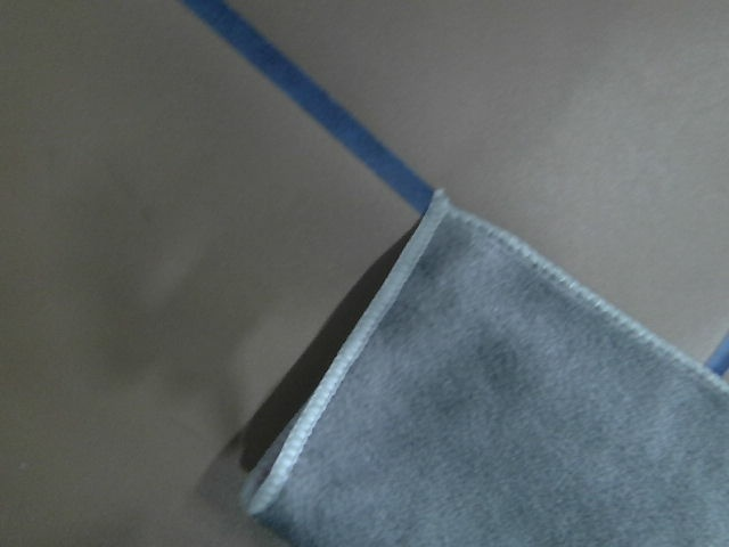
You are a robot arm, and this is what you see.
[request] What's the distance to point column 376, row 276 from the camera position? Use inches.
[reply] The camera sees point column 376, row 276 at a depth of 7.5 inches.
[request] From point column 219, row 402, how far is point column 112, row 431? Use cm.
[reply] The distance separating point column 219, row 402 and point column 112, row 431 is roughly 3.6 centimetres.
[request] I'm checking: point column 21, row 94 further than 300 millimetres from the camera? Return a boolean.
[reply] False
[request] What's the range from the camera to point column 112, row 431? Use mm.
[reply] Point column 112, row 431 appears at a camera distance of 180 millimetres.
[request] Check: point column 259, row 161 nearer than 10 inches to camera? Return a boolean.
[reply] True
